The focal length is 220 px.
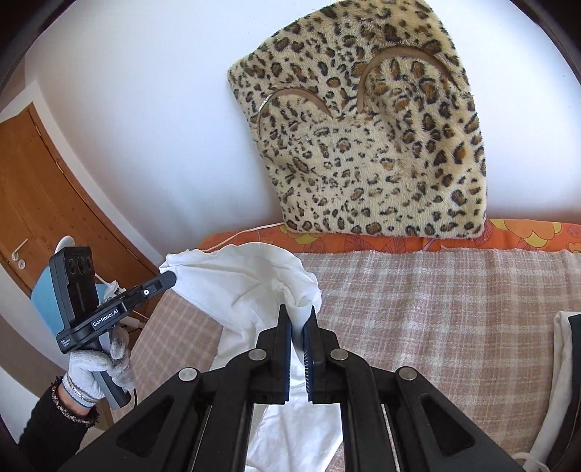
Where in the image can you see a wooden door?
(39, 203)

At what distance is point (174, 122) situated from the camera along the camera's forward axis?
0.462m

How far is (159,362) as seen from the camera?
1.217 feet

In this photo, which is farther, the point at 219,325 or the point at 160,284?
the point at 219,325

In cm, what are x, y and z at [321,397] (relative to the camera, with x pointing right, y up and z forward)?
(1.0, -5.0, 6.7)

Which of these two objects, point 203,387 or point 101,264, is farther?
point 101,264

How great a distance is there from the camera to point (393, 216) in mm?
301

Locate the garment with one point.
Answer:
(247, 275)

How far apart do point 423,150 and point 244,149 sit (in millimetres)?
374

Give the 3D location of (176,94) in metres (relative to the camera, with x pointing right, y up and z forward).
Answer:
(-0.277, 0.378, 0.385)

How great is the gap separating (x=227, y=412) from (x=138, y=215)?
1451mm

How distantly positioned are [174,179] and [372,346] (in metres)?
0.754

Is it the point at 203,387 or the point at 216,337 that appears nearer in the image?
the point at 203,387

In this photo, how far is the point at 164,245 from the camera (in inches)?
52.25

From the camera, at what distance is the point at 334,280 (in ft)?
1.038

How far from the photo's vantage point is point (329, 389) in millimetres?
67

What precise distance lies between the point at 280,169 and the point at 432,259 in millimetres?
288

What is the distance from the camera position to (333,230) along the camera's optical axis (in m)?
0.372

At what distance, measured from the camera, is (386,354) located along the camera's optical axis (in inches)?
8.37
